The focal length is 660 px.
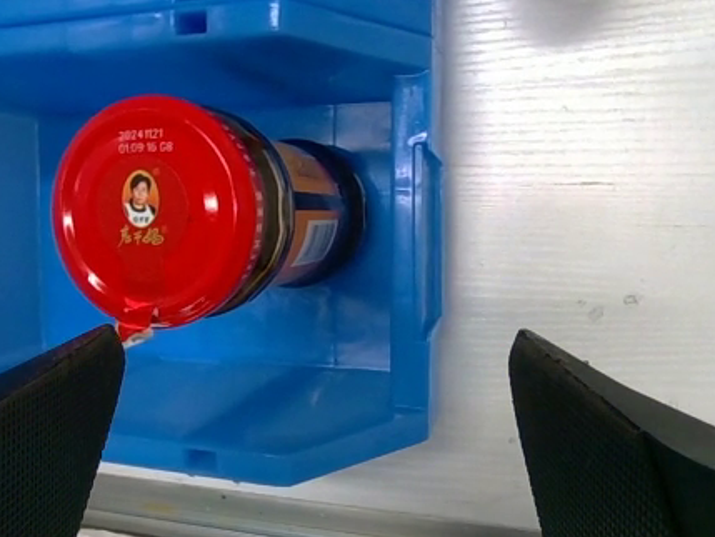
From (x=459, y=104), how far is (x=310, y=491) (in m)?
0.199

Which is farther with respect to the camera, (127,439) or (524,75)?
(524,75)

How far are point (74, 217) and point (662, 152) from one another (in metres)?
0.225

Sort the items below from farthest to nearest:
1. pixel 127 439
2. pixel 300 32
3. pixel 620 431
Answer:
pixel 127 439
pixel 300 32
pixel 620 431

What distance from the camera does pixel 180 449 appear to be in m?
0.214

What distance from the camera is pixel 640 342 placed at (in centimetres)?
27.7

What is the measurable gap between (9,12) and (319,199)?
0.407ft

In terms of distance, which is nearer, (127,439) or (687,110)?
(127,439)

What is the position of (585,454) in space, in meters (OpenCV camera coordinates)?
(0.037, 0.030, 0.105)

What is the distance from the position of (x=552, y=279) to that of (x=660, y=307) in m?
0.045

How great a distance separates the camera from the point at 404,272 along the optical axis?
9.67 inches

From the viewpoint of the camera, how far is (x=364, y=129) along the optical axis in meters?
0.298

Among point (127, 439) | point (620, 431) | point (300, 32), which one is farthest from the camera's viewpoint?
point (127, 439)

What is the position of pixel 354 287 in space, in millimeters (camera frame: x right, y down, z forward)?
(-2, 9, 306)

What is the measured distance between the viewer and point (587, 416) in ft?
0.346

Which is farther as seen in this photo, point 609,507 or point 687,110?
point 687,110

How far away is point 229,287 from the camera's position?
6.94 inches

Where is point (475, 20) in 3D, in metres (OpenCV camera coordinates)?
(0.052, -0.108, 0.286)

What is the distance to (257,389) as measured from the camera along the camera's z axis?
0.919ft

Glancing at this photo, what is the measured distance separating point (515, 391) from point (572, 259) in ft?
0.491

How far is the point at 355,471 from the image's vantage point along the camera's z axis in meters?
0.316

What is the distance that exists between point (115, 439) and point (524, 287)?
177 millimetres

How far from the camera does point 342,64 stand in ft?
0.760
